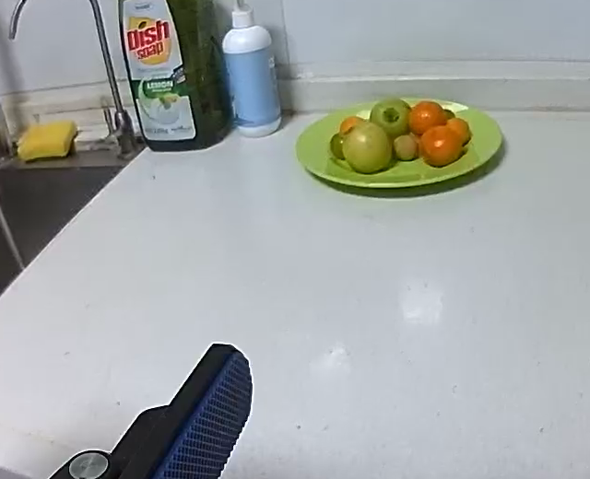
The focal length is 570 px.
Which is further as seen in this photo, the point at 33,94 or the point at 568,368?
the point at 33,94

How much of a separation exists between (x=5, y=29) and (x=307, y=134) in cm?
60.7

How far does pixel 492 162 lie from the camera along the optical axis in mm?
562

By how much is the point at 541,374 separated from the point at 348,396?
0.121 meters

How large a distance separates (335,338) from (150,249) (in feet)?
0.730

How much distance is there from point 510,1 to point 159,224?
1.569ft

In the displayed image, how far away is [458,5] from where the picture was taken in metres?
0.630

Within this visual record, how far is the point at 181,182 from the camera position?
636mm

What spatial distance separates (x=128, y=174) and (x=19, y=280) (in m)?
0.213

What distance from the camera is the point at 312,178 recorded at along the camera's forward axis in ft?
1.941

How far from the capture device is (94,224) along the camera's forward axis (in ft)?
1.922

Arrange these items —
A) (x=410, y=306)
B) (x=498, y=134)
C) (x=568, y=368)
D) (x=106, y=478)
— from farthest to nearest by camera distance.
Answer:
(x=498, y=134) → (x=410, y=306) → (x=568, y=368) → (x=106, y=478)

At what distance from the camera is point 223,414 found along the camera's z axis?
10.8 centimetres

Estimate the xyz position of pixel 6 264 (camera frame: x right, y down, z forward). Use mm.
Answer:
(-320, 33, 568)

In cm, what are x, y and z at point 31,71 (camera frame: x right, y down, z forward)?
(-46.5, -26.7, 87.3)

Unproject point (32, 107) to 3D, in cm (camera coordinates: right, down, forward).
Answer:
(-46.9, -21.3, 90.3)

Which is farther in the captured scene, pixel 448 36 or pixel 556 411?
pixel 448 36

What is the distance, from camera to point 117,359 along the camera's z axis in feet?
1.332

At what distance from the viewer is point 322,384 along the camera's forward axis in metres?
0.356

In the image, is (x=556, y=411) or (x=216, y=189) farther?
(x=216, y=189)

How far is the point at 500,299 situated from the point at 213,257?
24.6 centimetres

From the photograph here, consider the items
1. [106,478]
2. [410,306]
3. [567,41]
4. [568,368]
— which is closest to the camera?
[106,478]

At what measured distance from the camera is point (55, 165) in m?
0.801
